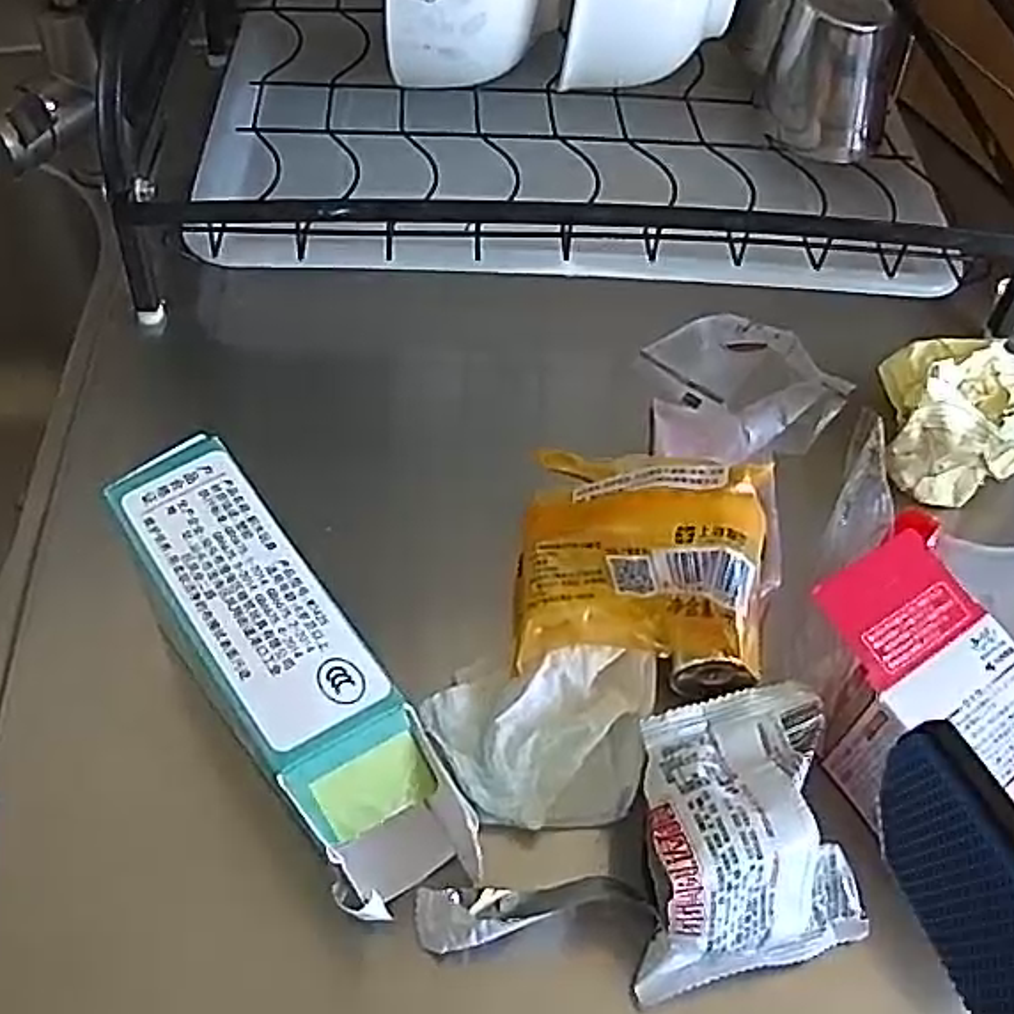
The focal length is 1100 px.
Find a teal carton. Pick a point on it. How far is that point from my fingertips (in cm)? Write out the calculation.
Where the fingertips would meet: pixel (441, 714), depth ≈ 13.1 cm
Teal carton: pixel (257, 655), depth ≈ 29.5 cm
Ahead = object depth - fingertip depth = 29.5 - 13.1 = 16.4 cm
Right of the fingertips ≈ -5.1 cm
Down from the fingertips ≈ 2.8 cm
Total distance = √(ahead² + right² + down²) = √(16.4² + (-5.1)² + 2.8²) = 17.4 cm
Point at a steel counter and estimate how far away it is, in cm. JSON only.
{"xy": [160, 974], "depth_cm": 31.1}
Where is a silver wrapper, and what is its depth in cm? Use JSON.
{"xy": [736, 850], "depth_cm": 29.1}
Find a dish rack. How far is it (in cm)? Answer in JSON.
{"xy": [561, 227], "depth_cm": 47.0}
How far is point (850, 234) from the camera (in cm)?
43.0
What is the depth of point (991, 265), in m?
0.526
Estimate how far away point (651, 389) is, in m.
0.470
